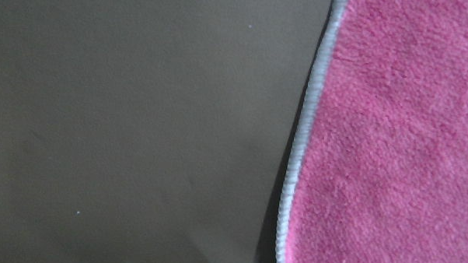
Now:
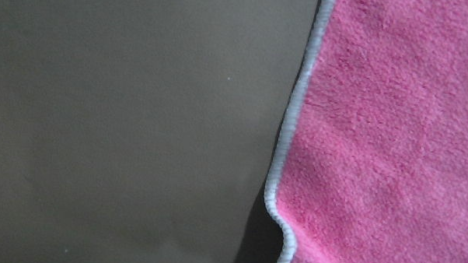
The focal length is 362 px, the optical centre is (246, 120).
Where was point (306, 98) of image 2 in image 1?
[335, 52]
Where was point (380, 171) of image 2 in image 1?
[417, 132]
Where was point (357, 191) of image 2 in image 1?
[391, 154]
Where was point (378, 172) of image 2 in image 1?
[415, 132]
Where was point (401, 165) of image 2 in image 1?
[441, 124]
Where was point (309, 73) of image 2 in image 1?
[337, 24]
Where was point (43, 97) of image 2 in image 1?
[49, 56]
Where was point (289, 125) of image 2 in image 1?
[316, 83]
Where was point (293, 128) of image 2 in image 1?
[321, 86]
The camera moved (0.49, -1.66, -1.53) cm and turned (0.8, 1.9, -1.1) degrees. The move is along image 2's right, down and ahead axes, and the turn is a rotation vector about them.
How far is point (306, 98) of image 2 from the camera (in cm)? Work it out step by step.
Match in image 1: (335, 52)
Lens distortion: small
Without the rotation = (335, 52) rotated by (-0.8, -1.9, 1.1) degrees = (323, 59)
Shift in y = 59 - 98 = -39 px
Pixels from centre = 59 - 120 = -61 px
Depth = (focal length × move down - pixels from centre × move ahead) / shift = (362 × (-1.66) - (-61) × (-1.53)) / (-39) = (-600.92 - 93.33) / (-39) = -694.25 / (-39) = 17.8 cm
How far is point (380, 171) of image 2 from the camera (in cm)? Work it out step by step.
Match in image 1: (417, 132)
Lens distortion: small
Without the rotation = (417, 132) rotated by (-0.8, -1.9, 1.1) degrees = (402, 140)
Shift in y = 140 - 171 = -31 px
Pixels from centre = 140 - 120 = 20 px
Depth = (focal length × move down - pixels from centre × move ahead) / shift = (362 × (-1.66) - 20 × (-1.53)) / (-31) = (-600.92 - (-30.6)) / (-31) = -570.32 / (-31) = 18.4 cm
